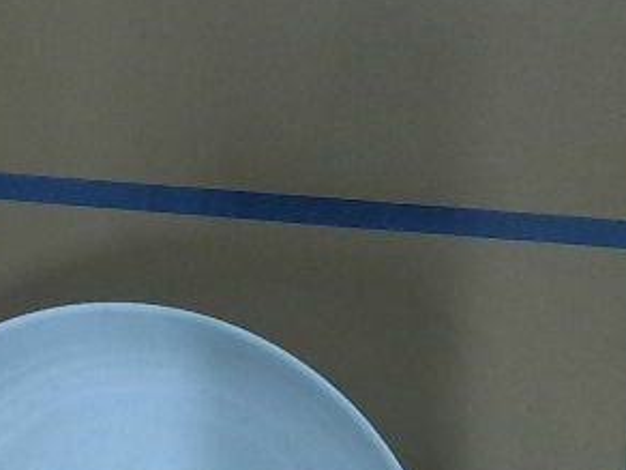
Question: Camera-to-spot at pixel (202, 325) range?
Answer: Depth: 34.2 cm.

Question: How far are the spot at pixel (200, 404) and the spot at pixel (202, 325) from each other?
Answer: approx 3.6 cm

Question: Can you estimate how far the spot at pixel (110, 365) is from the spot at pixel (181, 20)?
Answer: They're about 12.5 cm apart.

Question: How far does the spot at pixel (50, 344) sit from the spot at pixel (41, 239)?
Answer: Estimated: 4.4 cm.

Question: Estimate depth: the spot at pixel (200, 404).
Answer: About 36.1 cm from the camera.

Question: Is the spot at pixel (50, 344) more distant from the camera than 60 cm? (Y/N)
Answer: N.

